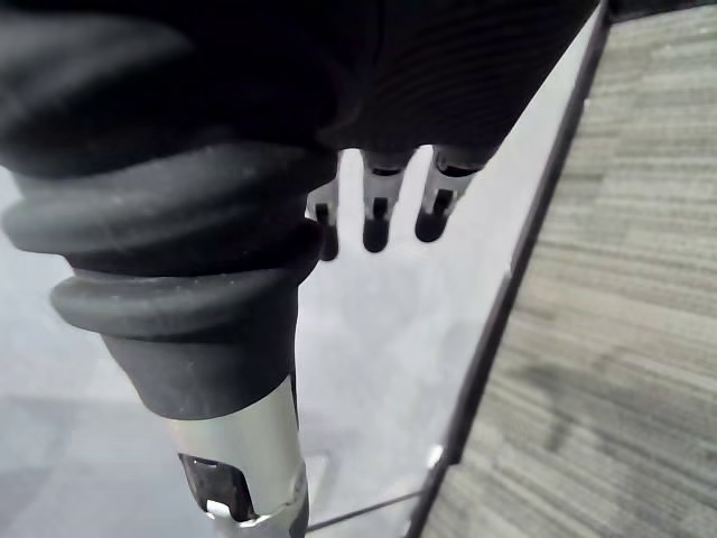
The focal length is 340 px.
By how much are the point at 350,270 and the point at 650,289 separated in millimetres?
409

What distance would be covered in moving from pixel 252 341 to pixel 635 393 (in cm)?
55.5

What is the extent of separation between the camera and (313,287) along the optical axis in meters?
0.32

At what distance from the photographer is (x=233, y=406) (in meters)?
0.07

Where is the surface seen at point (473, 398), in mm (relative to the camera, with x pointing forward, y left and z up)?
(578, -212, -202)

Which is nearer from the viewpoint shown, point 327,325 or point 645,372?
point 327,325

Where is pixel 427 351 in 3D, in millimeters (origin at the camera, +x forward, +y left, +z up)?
(470, -109, -98)

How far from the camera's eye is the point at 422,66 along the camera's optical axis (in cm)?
6.0

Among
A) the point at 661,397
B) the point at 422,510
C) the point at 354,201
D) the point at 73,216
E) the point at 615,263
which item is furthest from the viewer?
the point at 422,510

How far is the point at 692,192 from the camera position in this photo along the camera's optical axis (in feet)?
1.40

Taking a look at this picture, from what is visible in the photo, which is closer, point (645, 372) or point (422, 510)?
point (645, 372)

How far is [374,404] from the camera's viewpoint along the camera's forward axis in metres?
0.43

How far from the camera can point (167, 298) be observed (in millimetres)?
55

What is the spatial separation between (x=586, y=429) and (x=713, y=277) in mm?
247

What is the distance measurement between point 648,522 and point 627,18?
2.307 feet

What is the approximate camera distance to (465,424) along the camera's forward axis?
1.911ft

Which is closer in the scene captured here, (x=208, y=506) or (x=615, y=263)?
(x=208, y=506)

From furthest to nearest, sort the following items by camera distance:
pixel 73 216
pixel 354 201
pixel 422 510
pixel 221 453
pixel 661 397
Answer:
pixel 422 510, pixel 661 397, pixel 354 201, pixel 221 453, pixel 73 216

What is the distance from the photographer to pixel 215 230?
5.2 cm

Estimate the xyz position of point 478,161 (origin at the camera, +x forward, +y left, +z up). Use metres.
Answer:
(0.101, -0.039, 0.035)

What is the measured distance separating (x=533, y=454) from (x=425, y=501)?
0.708ft

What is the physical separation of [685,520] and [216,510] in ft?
1.86

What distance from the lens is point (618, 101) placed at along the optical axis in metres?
0.50
